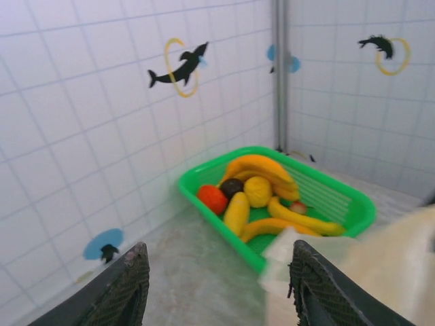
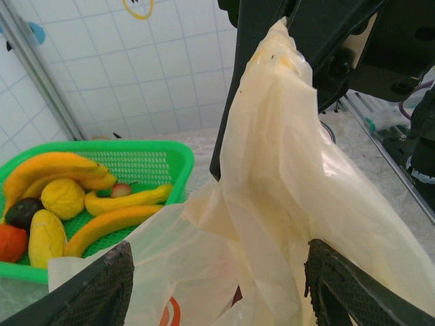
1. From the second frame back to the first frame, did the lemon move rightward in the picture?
yes
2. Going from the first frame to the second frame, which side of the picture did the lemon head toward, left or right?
left
